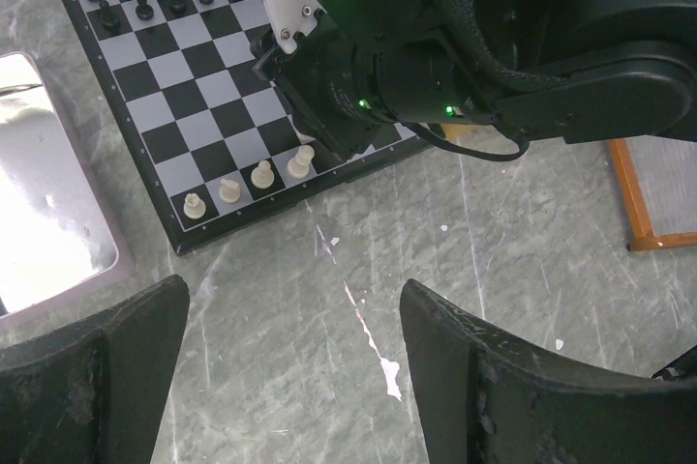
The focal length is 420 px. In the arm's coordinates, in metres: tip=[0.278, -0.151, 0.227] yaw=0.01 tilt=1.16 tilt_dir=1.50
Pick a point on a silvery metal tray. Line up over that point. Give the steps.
Silvery metal tray: at (18, 241)
Where the gripper would land: (254, 320)
Error right in the picture ≈ -0.193 m
Error up in the picture ≈ 0.058 m
Picture right, in the arm's axes = (cos(yaw), sin(yaw)) = (cos(0.01), sin(0.01)) = (1.000, 0.010)
Picture up, in the arm's axes = (-sin(yaw), cos(yaw)) = (-0.010, 1.000)
Move = error right × picture right + error up × picture up = -0.193 × (1.000, 0.010) + 0.058 × (-0.010, 1.000) = (-0.194, 0.056) m
New position = tip + move = (0.278, -0.151) + (-0.194, 0.056) = (0.084, -0.095) m
Distance to move = √((-0.194)² + 0.056²) = 0.202 m
Lined up already (within 0.02 m)? 0.202 ≥ 0.02, so no
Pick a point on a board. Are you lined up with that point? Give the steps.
Board: at (200, 115)
Where the gripper would land: (254, 320)
Error right in the picture ≈ -0.057 m
Error up in the picture ≈ 0.178 m
Picture right, in the arm's axes = (cos(yaw), sin(yaw)) = (cos(0.01), sin(0.01)) = (1.000, 0.010)
Picture up, in the arm's axes = (-sin(yaw), cos(yaw)) = (-0.010, 1.000)
Move = error right × picture right + error up × picture up = -0.057 × (1.000, 0.010) + 0.178 × (-0.010, 1.000) = (-0.059, 0.177) m
New position = tip + move = (0.278, -0.151) + (-0.059, 0.177) = (0.219, 0.026) m
Distance to move = √((-0.059)² + 0.177²) = 0.187 m
Lined up (within 0.02 m)? 0.187 ≥ 0.02, so no
